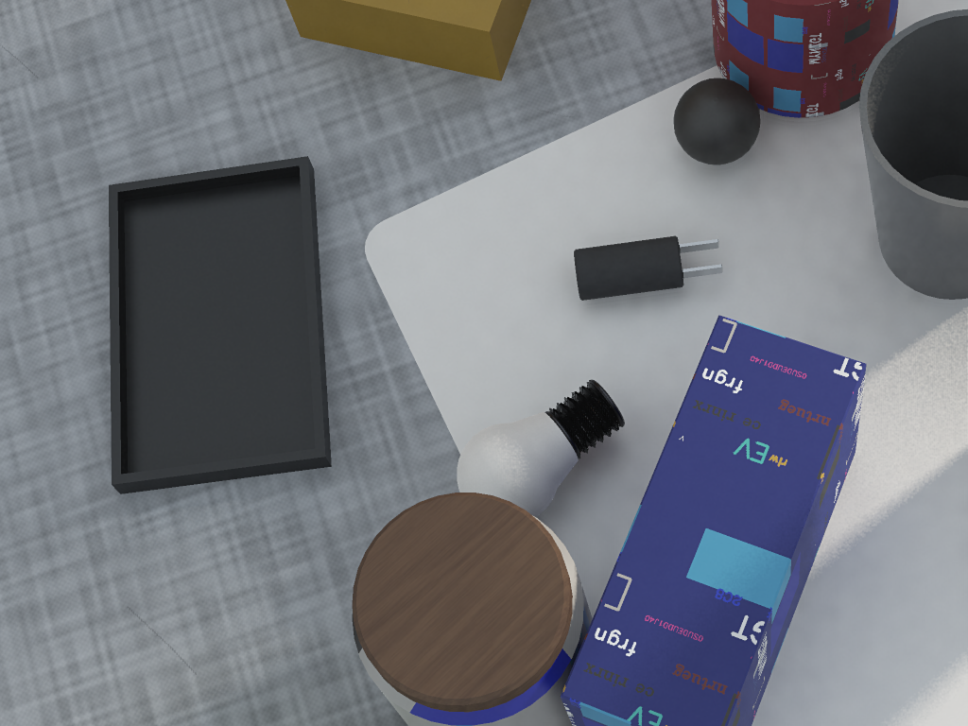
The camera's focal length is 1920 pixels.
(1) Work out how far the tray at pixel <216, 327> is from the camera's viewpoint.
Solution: The tray at pixel <216, 327> sits 897 mm from the camera.
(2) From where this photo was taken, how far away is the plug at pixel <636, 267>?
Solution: From the lens, the plug at pixel <636, 267> is about 860 mm away.
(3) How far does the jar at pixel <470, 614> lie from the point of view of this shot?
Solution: The depth of the jar at pixel <470, 614> is 713 mm.
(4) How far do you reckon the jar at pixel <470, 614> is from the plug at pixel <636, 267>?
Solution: The distance of the jar at pixel <470, 614> from the plug at pixel <636, 267> is about 213 mm.
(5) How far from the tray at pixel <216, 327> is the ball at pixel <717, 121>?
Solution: The Euclidean distance from the ball at pixel <717, 121> to the tray at pixel <216, 327> measures 250 mm.
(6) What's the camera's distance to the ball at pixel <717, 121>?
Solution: The distance from the camera to the ball at pixel <717, 121> is 865 mm.
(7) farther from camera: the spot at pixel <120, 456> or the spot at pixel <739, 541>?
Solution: Of the spot at pixel <120, 456> and the spot at pixel <739, 541>, the one farther from the camera is the spot at pixel <120, 456>.
